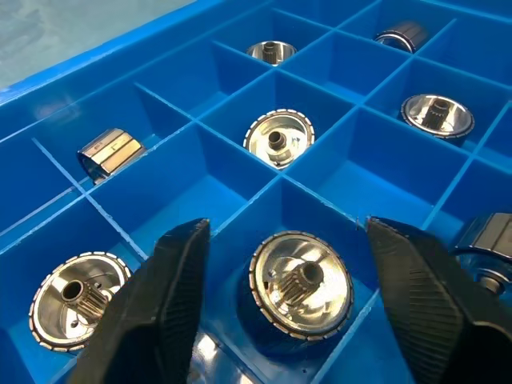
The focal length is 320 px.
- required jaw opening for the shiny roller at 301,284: 4.2 cm
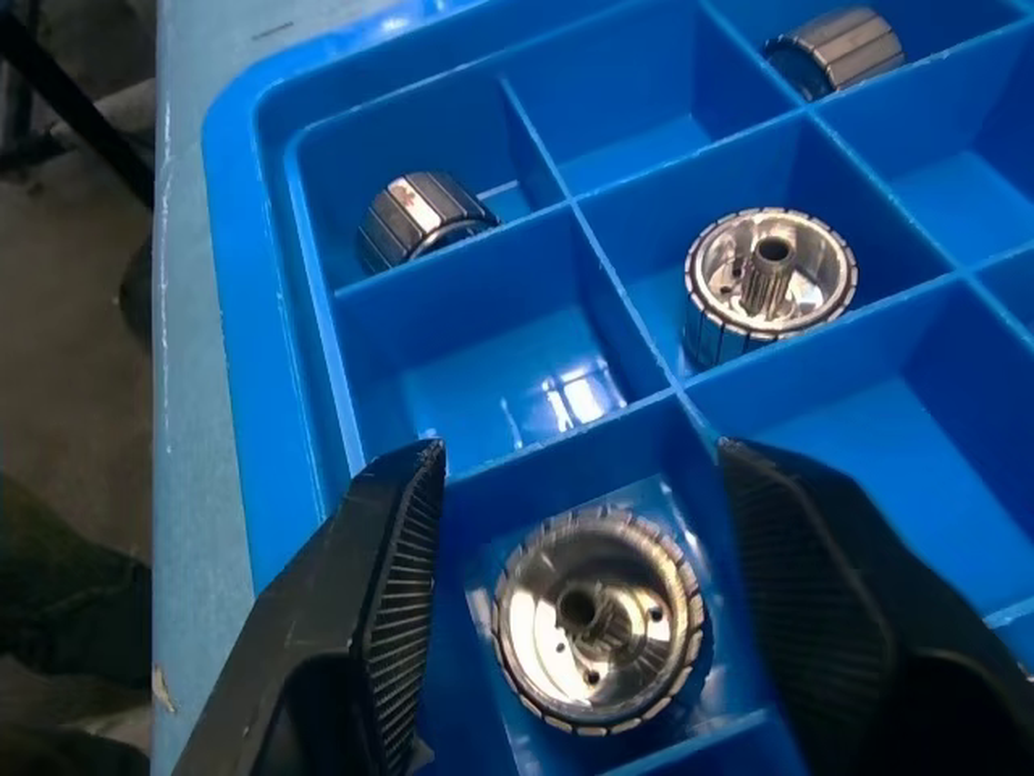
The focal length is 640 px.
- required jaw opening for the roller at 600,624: 3.5 cm
